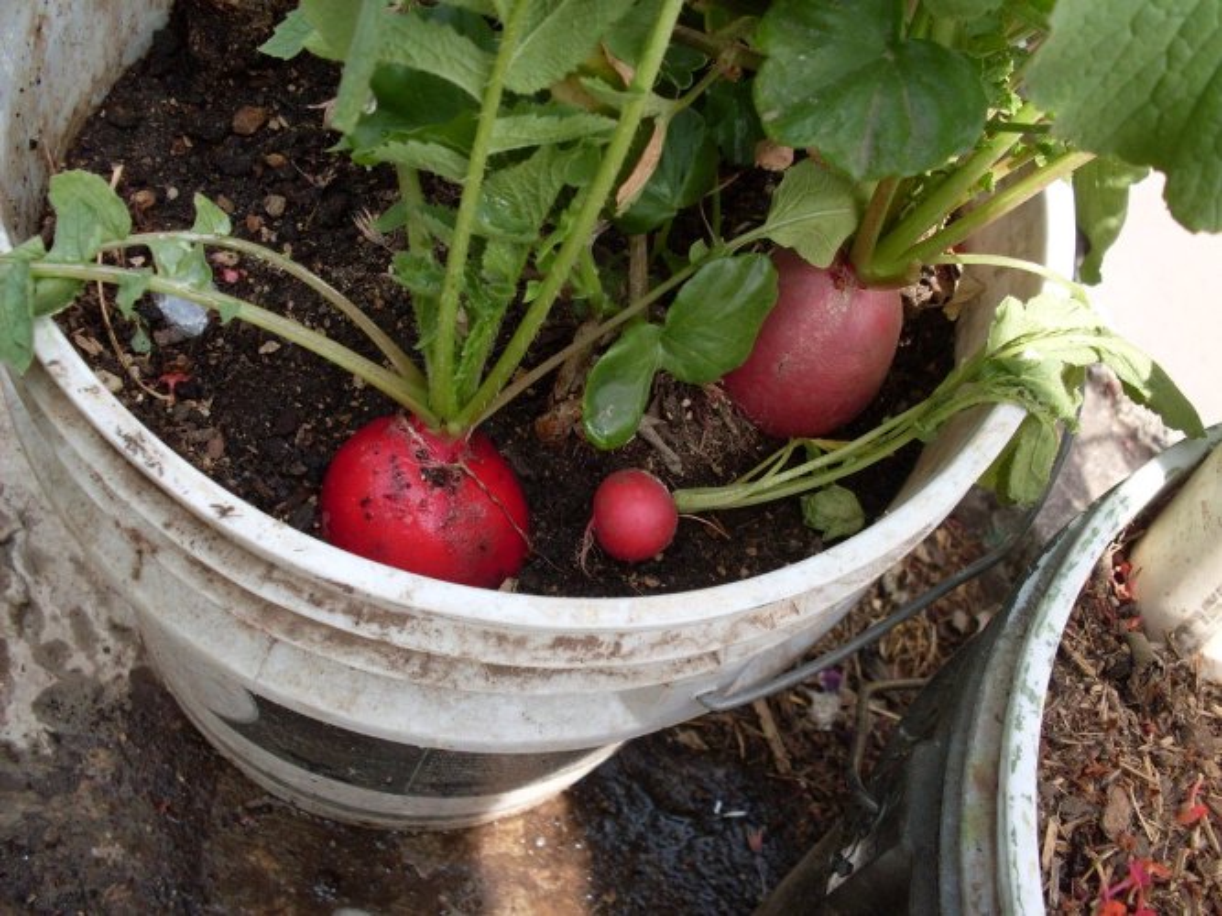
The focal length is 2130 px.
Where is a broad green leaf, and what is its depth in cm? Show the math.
Position in the image: (717, 317)
Edges: (675, 376), (764, 255)
Span in the image = √((764 − 675)² + (376 − 255)²) = 150 px
True span ≈ 4.1 cm
Depth = focal length × true span / span in the image = 2130 × 4.1 / 150 = 58.2 cm
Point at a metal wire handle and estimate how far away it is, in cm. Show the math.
Position in the image: (894, 616)
Edges: (715, 711), (1070, 444)
Span in the image = √((1070 − 715)² + (711 − 444)²) = 444 px
True span ≈ 13.5 cm
Depth = focal length × true span / span in the image = 2130 × 13.5 / 444 = 64.8 cm
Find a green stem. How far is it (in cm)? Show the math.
Position in the image: (261, 321)
Edges: (33, 262), (436, 420)
Span in the image = √((436 − 33)² + (420 − 262)²) = 433 px
True span ≈ 11.4 cm
Depth = focal length × true span / span in the image = 2130 × 11.4 / 433 = 56.1 cm
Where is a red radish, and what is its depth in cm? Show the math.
Position in the image: (425, 502)
Edges: (327, 469), (526, 537)
Span in the image = √((526 − 327)² + (537 − 469)²) = 210 px
True span ≈ 5.8 cm
Depth = focal length × true span / span in the image = 2130 × 5.8 / 210 = 58.8 cm
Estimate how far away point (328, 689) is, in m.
0.57
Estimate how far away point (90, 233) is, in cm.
53.2
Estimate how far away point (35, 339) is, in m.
0.52
